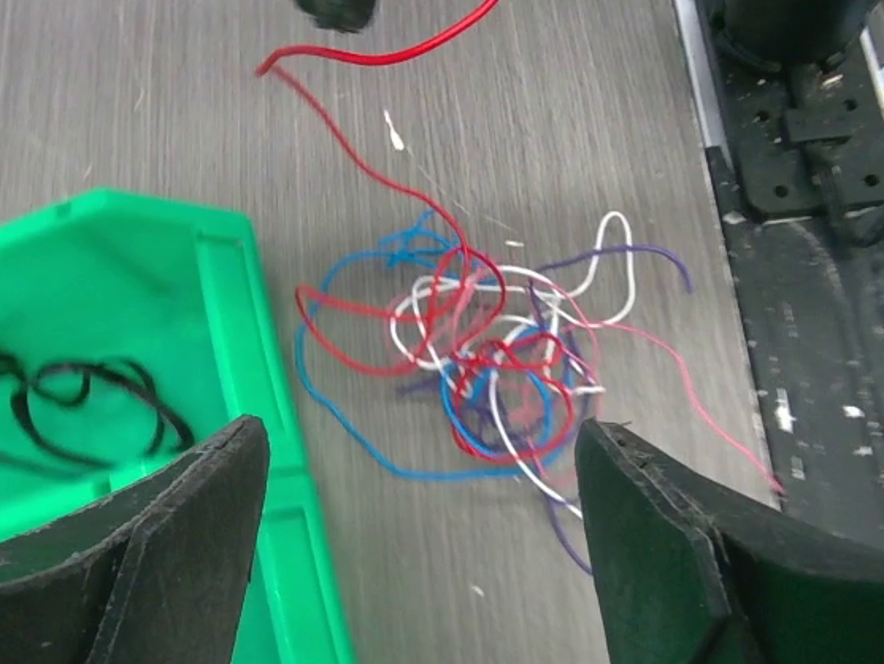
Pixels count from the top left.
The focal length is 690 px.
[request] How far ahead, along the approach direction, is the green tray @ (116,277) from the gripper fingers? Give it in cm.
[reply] roughly 14.4 cm
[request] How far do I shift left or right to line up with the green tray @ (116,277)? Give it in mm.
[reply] 146 mm left
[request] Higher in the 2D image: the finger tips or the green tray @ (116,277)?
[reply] the green tray @ (116,277)
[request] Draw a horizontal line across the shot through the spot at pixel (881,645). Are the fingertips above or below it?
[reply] above
